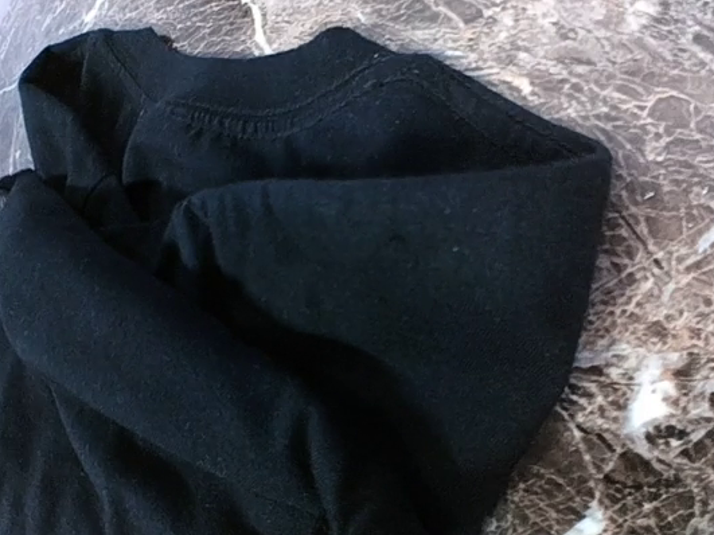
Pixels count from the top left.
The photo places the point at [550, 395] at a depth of 8.2 centimetres.
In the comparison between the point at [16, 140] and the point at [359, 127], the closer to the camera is the point at [359, 127].
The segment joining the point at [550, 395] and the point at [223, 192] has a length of 9.4 centimetres.
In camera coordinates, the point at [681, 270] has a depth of 7.3 centimetres.
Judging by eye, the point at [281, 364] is 10.7 centimetres from the camera.
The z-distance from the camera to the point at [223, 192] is 12.0 centimetres.
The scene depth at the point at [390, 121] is 10.5 centimetres.
